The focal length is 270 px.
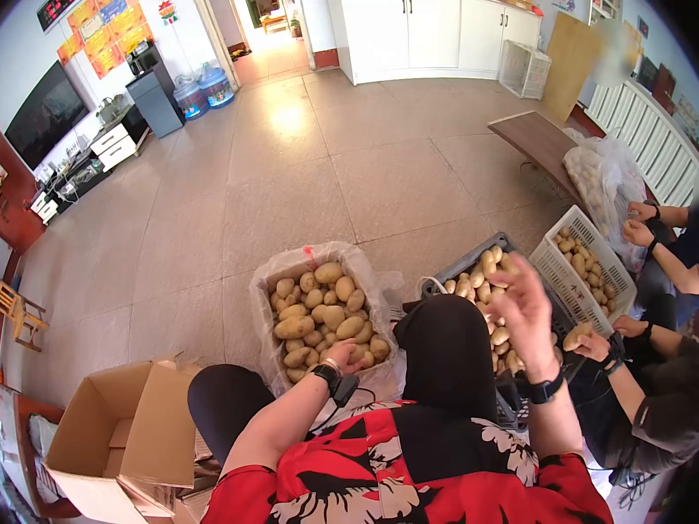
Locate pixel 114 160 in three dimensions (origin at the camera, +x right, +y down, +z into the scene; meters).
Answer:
(-2.131, -0.967, 1.623)

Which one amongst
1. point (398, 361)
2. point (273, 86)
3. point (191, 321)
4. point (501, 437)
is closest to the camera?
point (501, 437)

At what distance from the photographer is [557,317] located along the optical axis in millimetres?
602

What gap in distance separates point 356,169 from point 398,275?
24.20 inches

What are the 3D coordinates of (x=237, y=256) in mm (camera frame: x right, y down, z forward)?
(-485, -25, 1102)

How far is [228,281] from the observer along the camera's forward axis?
40.95 inches

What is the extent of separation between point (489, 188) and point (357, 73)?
52.71 inches

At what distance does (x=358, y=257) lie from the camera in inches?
33.24

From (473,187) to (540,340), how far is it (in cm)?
110.1

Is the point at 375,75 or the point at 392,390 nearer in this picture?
the point at 392,390

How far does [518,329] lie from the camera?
0.277 metres

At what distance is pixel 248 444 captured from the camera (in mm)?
304

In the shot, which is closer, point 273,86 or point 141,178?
point 141,178

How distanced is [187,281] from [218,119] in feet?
4.942

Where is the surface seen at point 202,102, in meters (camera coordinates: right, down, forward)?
(-1.243, -1.407, 1.773)

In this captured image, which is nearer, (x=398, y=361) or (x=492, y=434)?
(x=492, y=434)

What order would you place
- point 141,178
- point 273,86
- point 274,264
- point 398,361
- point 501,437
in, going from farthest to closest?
point 273,86 → point 141,178 → point 274,264 → point 398,361 → point 501,437

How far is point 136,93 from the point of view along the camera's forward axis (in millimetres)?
1323

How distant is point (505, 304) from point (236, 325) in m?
0.929

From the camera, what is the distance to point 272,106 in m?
1.771

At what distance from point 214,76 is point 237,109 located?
1.299 feet

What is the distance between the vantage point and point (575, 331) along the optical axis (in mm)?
519

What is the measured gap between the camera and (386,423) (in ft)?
1.002
